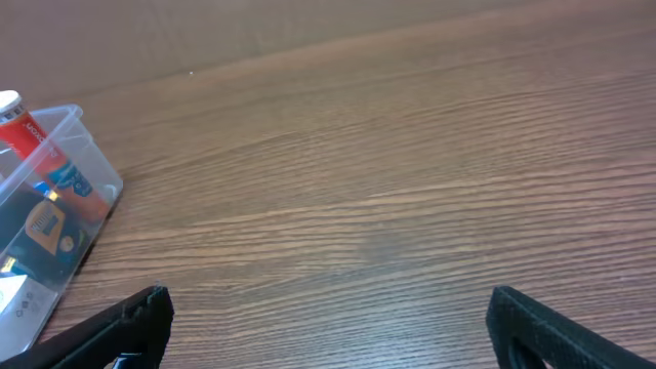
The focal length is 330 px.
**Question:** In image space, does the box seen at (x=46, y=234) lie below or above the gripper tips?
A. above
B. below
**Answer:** A

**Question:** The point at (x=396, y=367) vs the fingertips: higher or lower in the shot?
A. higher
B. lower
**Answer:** B

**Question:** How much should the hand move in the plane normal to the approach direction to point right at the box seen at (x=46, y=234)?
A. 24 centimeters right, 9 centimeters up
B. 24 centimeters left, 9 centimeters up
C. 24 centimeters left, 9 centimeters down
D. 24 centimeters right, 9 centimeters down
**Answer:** C

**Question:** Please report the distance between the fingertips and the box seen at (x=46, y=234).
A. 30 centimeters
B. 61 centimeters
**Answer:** A

